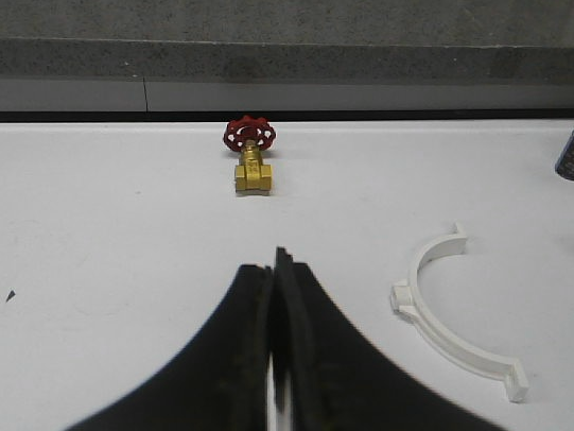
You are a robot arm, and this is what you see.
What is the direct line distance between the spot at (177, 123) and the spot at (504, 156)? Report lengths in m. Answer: 0.355 m
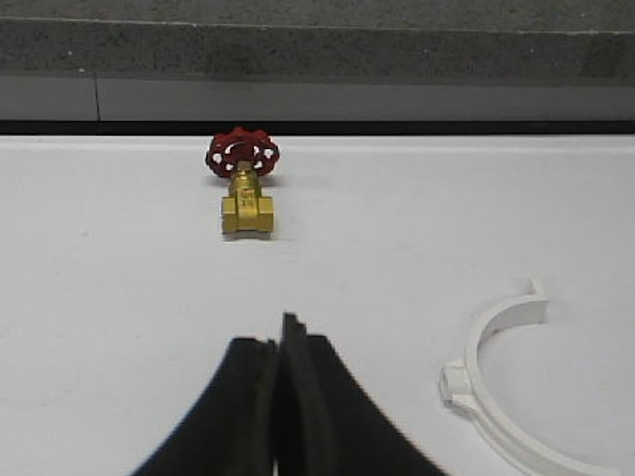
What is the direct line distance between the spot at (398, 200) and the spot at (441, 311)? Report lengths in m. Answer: 0.109 m
